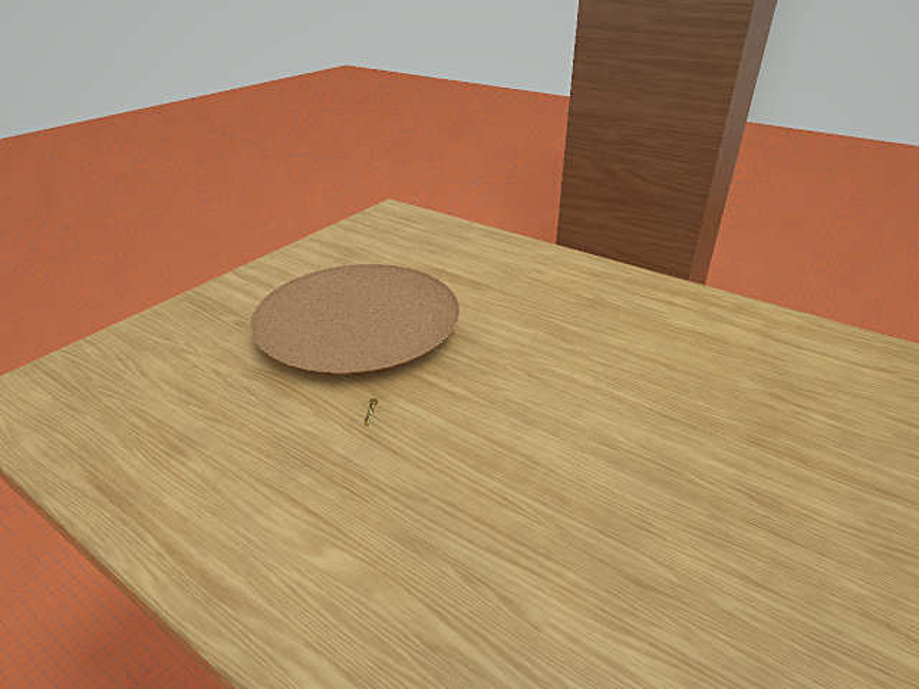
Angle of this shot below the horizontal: 34 degrees
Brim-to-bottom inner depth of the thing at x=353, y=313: 0.6 inches
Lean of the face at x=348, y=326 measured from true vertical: 90 degrees
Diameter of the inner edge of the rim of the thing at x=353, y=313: 9.2 inches
